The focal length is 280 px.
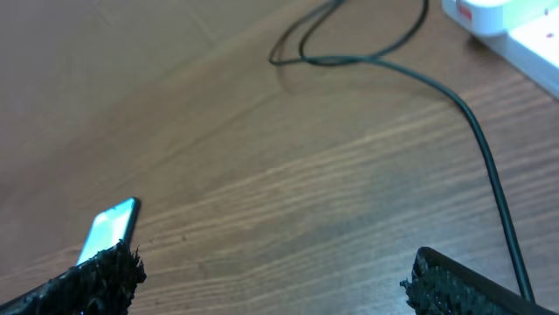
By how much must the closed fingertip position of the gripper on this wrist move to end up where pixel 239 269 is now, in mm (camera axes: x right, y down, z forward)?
(-29, 54, 125)

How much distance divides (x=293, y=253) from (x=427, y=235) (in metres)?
0.09

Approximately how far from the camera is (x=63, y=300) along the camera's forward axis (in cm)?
6.3

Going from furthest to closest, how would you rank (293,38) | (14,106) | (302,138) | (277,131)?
(14,106)
(293,38)
(277,131)
(302,138)

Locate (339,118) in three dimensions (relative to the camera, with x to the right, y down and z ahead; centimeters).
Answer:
(5.9, -3.5, 26.6)

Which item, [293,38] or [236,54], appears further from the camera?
[236,54]

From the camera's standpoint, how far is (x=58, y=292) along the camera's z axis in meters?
0.06

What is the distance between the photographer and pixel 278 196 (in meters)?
0.25

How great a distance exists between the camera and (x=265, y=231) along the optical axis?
0.754ft

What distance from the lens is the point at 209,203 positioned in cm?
28.5

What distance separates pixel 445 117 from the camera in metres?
0.21

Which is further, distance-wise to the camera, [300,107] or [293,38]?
[293,38]

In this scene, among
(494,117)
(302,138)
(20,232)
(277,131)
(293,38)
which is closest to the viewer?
(494,117)

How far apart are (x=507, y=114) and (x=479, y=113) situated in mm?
16

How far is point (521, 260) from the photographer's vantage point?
14.0 cm

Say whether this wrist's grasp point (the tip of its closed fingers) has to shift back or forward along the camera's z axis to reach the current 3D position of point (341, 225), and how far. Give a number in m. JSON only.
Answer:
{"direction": "forward", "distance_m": 0.106}

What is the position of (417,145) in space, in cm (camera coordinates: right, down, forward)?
(10.4, -0.8, 20.9)

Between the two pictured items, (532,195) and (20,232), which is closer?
(532,195)

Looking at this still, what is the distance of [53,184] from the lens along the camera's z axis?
54.4 centimetres

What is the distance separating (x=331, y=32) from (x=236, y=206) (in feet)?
0.84

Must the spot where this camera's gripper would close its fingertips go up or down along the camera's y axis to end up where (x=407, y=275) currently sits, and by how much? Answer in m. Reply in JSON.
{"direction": "down", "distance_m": 0.034}

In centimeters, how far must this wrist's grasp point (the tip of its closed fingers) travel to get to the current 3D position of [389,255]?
10.8

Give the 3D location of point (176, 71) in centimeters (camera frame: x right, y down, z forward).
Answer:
(-20.7, -17.5, 58.3)

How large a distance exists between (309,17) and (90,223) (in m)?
0.43

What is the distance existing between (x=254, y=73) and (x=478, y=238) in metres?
0.33

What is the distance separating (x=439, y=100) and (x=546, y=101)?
0.06 meters

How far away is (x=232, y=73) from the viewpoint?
442mm
